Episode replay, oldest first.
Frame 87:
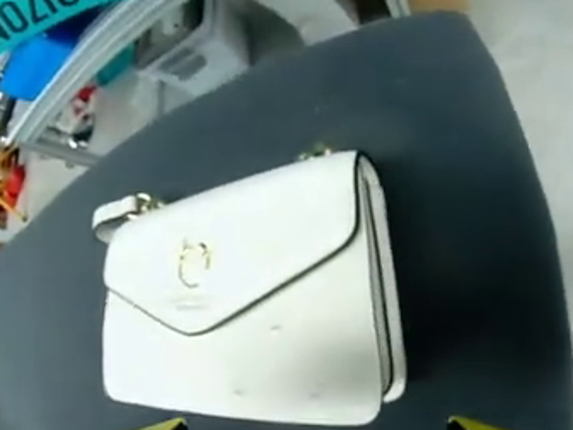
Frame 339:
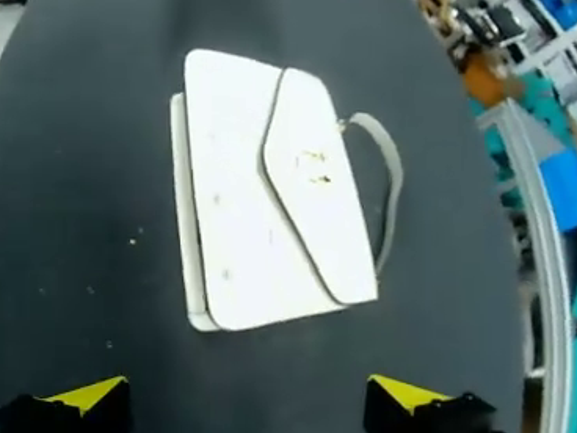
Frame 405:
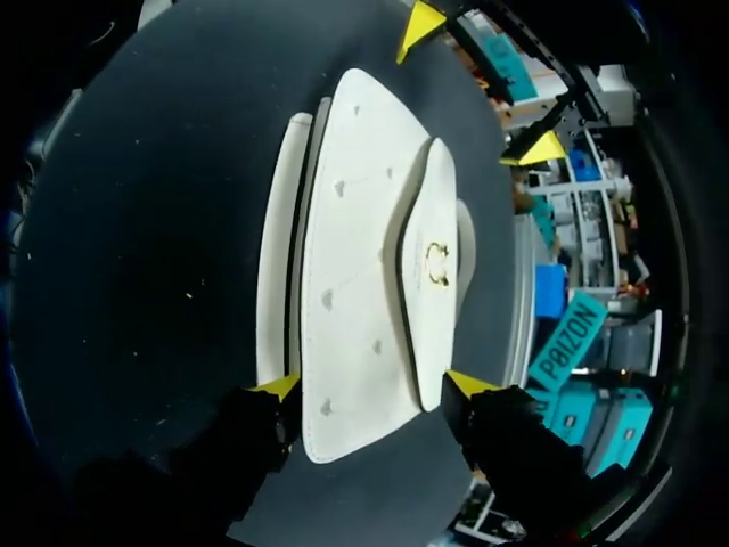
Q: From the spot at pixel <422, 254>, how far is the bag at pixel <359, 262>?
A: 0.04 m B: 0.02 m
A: A: 0.04 m
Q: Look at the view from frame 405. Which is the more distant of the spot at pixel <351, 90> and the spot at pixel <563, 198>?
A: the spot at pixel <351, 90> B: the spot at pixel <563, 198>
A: B: the spot at pixel <563, 198>
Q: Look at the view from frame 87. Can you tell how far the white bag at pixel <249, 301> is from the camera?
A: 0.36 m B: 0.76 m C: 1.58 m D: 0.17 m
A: D: 0.17 m
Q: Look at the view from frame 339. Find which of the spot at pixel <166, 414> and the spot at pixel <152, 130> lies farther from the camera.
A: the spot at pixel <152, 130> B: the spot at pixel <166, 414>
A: A: the spot at pixel <152, 130>
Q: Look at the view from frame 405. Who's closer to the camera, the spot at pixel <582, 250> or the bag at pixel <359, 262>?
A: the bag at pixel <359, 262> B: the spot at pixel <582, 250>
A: A: the bag at pixel <359, 262>
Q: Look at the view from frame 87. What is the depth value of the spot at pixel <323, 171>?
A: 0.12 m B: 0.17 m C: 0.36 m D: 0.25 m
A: B: 0.17 m
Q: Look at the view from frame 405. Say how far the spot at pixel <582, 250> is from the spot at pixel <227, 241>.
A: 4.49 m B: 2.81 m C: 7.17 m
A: B: 2.81 m
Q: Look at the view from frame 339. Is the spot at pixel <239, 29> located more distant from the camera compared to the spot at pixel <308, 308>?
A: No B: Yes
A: B: Yes
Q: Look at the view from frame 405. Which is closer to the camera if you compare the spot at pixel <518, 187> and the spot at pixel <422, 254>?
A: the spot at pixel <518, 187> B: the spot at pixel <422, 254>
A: B: the spot at pixel <422, 254>
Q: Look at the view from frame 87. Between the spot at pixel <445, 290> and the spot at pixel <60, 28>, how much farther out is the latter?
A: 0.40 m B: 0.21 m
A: A: 0.40 m
